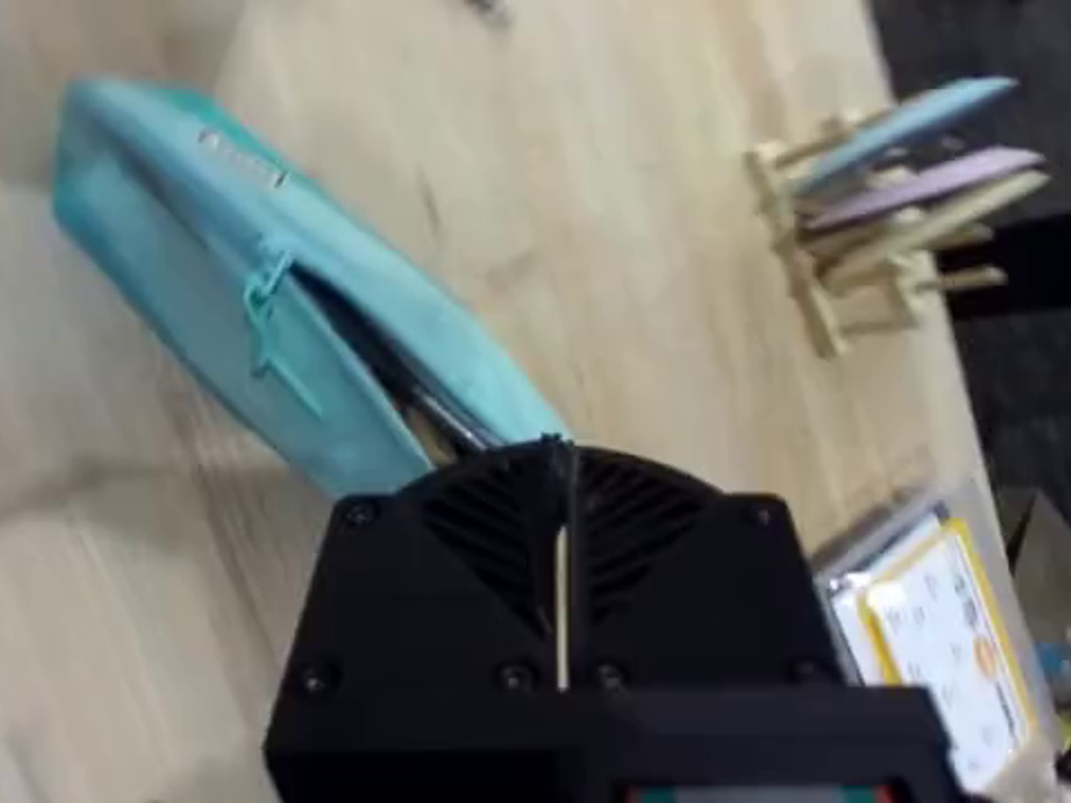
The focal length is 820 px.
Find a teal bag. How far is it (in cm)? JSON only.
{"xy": [329, 342], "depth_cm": 27.4}
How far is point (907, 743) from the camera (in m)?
0.101
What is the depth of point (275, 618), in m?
0.350
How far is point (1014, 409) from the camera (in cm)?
192.3
